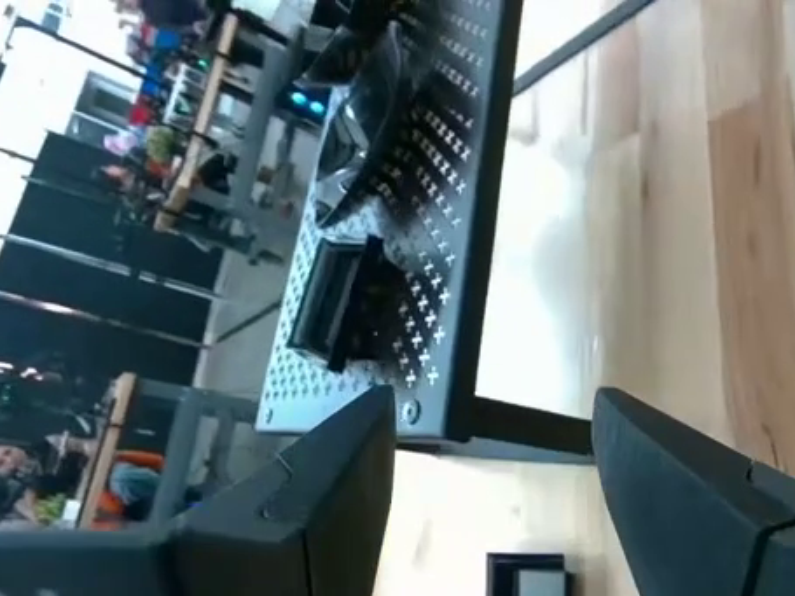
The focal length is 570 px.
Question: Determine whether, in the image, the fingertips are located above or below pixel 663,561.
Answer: above

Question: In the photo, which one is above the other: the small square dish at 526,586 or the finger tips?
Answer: the finger tips

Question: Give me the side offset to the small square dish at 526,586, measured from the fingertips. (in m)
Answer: 0.032 metres to the right

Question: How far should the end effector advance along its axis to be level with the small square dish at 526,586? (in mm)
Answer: 152 millimetres

